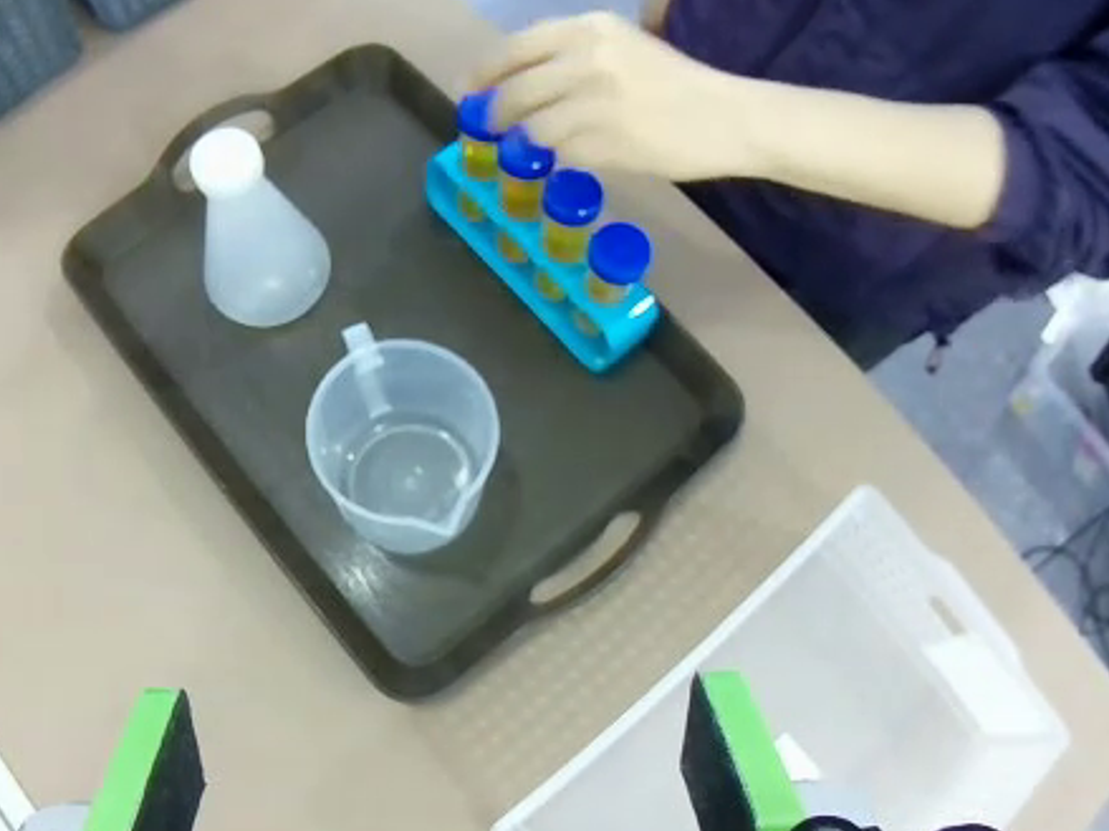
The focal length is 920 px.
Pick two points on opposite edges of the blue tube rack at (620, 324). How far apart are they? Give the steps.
True size ≈ 17.6 cm
Edge pixels: (440, 153), (634, 348)
Size in the image = √((634 - 440)² + (348 - 153)²) = 275 px
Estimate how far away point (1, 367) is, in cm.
59.1
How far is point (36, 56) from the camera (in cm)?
63.1
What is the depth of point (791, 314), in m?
0.59
